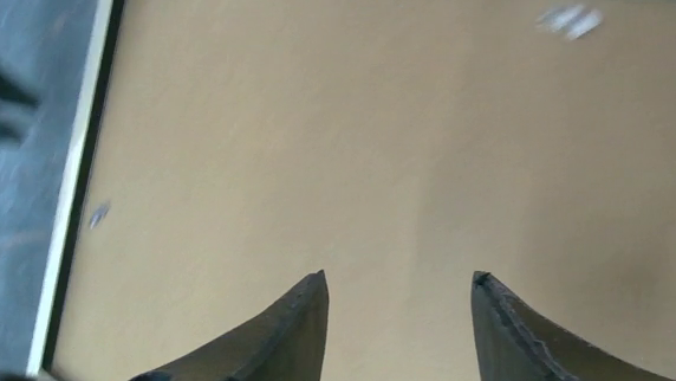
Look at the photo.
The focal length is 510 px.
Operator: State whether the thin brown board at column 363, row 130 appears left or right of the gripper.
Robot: Left
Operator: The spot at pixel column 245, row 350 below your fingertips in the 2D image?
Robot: Yes
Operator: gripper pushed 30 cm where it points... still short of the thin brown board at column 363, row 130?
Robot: No
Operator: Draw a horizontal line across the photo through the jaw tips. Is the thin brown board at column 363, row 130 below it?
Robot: No
